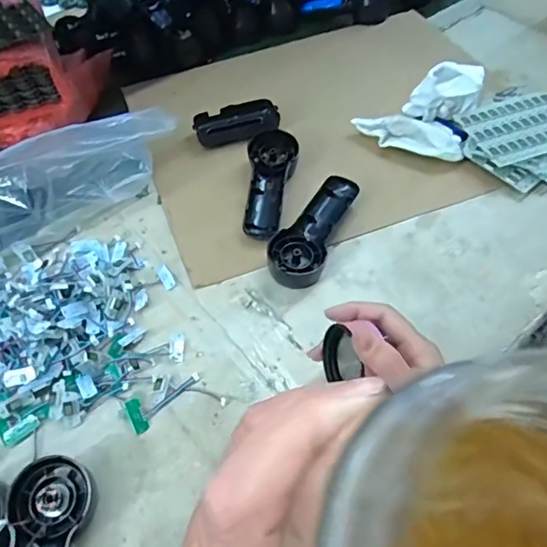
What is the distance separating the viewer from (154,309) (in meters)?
0.511

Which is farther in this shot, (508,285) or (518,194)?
(518,194)

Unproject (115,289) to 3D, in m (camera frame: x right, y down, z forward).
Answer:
(-0.161, 0.016, 0.509)

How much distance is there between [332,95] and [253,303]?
15.49 inches

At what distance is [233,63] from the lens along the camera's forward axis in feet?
2.607

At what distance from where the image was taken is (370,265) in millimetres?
536

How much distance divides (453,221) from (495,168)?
0.283 feet

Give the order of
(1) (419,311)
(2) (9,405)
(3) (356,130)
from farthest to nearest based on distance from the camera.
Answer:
(3) (356,130) > (1) (419,311) > (2) (9,405)

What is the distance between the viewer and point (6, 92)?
0.594m

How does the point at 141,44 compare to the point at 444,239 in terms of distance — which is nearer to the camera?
the point at 444,239

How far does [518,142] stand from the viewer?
1.937 ft

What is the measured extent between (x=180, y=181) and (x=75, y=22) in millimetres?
373

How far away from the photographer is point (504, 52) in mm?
772

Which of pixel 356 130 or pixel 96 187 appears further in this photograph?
pixel 356 130

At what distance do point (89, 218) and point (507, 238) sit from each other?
0.478 m

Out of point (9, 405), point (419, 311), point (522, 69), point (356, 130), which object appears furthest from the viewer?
point (522, 69)

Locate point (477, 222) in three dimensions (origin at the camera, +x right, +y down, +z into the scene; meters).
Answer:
(0.230, -0.057, 0.564)

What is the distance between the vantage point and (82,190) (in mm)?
555

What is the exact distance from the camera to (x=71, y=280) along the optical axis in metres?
0.500

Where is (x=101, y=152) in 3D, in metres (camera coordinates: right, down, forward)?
(-0.185, -0.130, 0.536)

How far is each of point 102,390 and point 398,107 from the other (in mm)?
512

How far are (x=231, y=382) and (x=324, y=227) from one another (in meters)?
0.196

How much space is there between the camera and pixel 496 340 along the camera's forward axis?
48.2cm
